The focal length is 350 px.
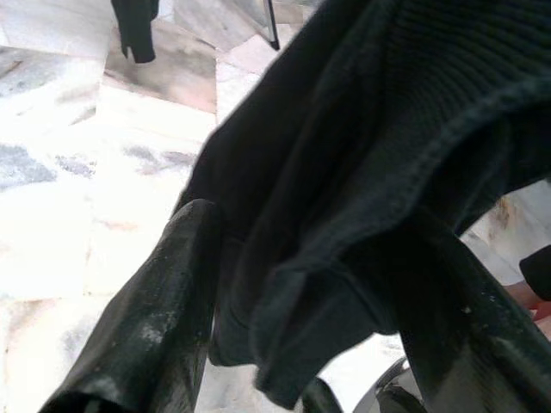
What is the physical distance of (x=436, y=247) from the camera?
0.233ft

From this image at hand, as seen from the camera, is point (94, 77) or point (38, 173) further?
point (94, 77)

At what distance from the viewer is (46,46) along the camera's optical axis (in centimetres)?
91.8

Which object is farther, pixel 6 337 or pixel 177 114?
pixel 177 114

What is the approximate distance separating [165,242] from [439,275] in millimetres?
57

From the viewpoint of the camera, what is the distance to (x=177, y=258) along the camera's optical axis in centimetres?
6.6

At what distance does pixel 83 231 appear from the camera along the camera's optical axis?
71.7 centimetres

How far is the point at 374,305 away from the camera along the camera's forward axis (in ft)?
0.341

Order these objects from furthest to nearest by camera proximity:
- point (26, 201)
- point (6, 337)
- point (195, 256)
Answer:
point (26, 201) > point (6, 337) > point (195, 256)

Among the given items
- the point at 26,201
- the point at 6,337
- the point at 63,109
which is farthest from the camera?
the point at 63,109

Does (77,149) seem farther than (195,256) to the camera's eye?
Yes

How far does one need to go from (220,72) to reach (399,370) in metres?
0.943

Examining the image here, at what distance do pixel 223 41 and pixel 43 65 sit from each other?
1.726ft

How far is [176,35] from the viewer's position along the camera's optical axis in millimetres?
1081

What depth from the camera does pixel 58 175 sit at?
75.7 cm

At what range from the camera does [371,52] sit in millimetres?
68

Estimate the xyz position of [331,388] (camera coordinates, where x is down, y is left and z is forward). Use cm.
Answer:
(37.0, -10.7, 70.4)

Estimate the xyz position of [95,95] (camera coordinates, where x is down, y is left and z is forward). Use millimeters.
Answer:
(-290, 478, 885)

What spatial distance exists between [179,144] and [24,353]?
54.4cm

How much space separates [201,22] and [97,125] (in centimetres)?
54.6

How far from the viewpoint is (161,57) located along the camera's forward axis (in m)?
1.018

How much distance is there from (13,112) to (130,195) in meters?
0.345

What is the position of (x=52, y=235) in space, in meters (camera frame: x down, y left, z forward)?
(0.056, 0.464, 0.696)
